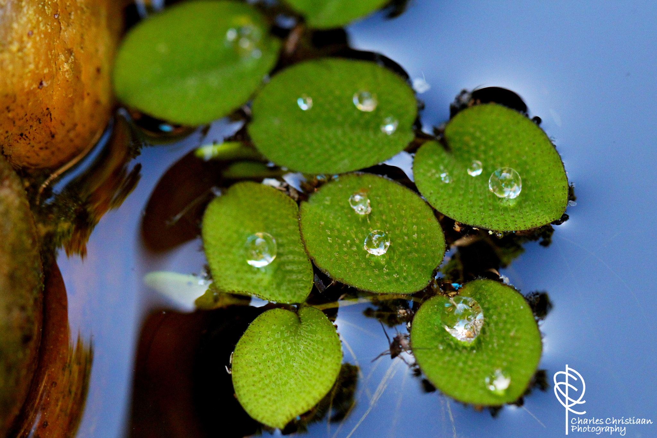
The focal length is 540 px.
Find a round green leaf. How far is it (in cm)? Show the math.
Location: (332, 116)
Opposite edges: (248, 126), (416, 108)
Size in the image = √((416 − 248)² + (126 − 108)²) = 169 px
True size ≈ 1.3 cm
Depth = focal length × true size ÷ size in the image = 540 × 1.3 ÷ 169 = 4.2 cm
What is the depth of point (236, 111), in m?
0.045
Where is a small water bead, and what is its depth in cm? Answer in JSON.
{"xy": [462, 318], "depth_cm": 4.0}
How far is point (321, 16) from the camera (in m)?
0.044
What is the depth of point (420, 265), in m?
0.040
